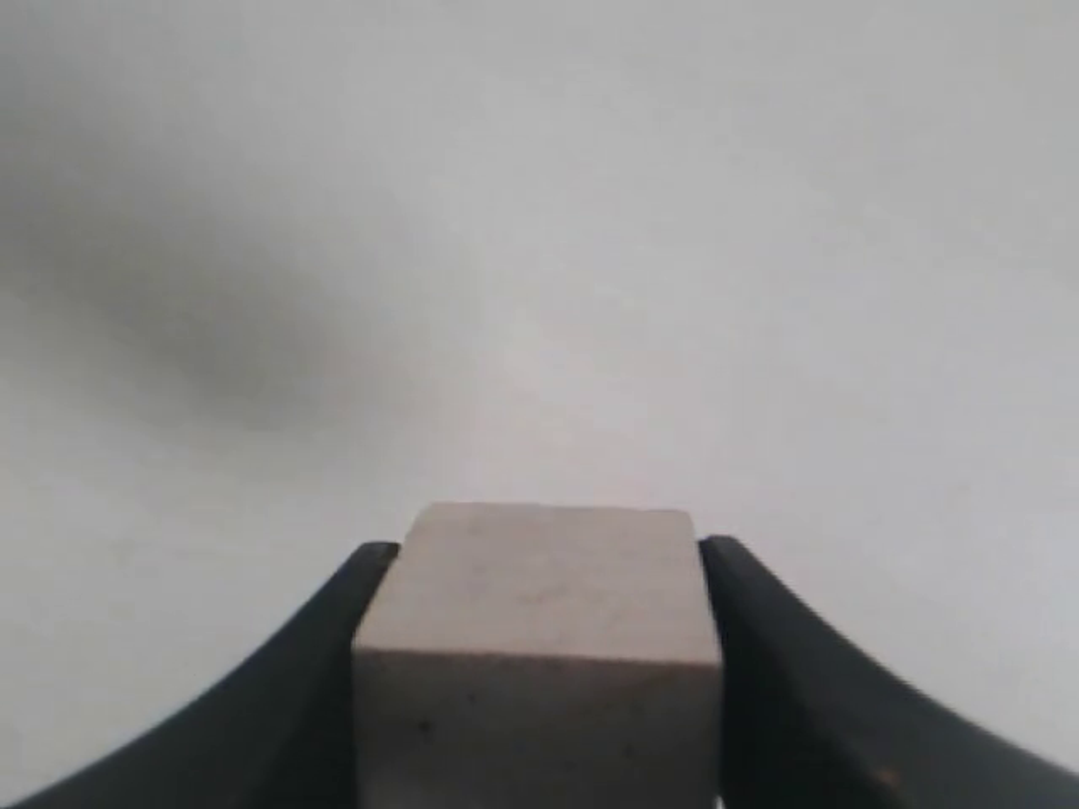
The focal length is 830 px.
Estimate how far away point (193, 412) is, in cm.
17.7
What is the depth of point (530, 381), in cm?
16.8
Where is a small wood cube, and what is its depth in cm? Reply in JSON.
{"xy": [536, 648], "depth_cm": 8.9}
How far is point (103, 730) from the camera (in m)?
0.201
